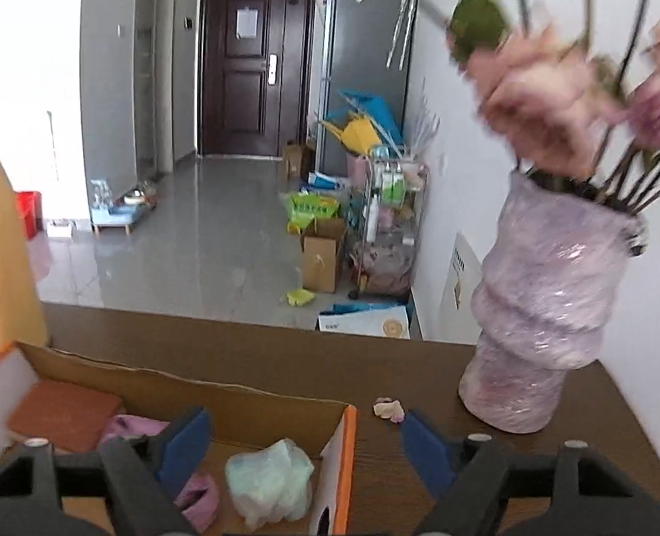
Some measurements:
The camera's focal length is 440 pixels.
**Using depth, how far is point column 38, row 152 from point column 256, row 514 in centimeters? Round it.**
about 293cm

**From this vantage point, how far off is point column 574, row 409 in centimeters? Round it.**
about 43cm

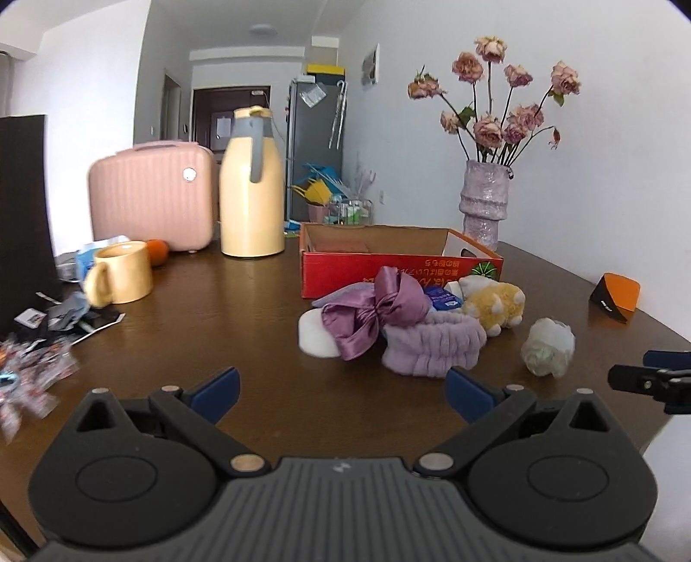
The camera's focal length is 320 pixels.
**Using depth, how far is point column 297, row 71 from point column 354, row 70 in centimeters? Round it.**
about 201cm

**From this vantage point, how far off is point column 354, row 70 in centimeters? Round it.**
about 254cm

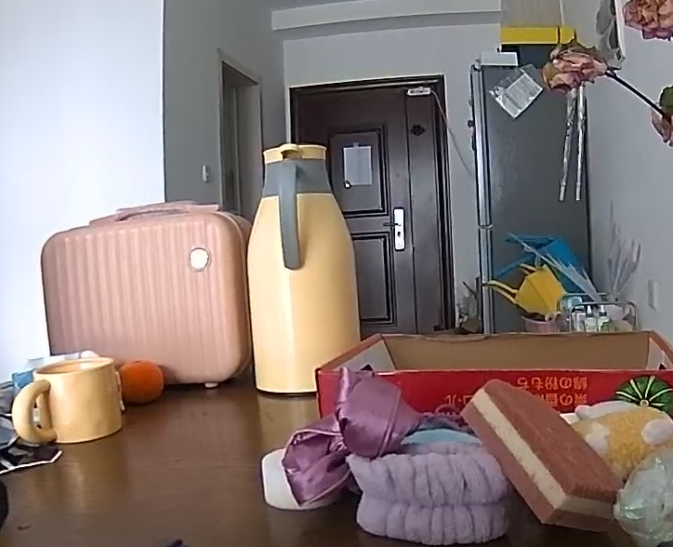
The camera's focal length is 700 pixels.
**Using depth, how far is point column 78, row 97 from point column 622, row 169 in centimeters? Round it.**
about 253cm

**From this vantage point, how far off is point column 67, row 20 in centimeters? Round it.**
about 321cm

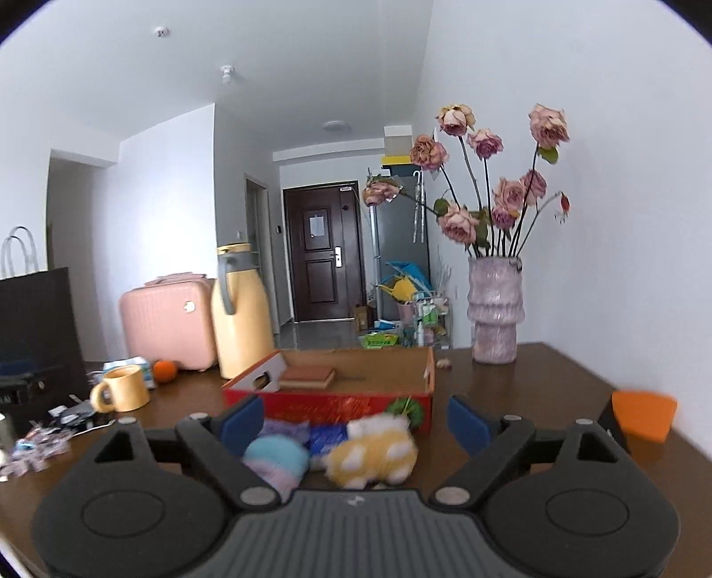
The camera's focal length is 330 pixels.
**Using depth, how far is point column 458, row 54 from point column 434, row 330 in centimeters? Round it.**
about 179cm

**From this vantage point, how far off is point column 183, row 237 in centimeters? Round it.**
about 284cm

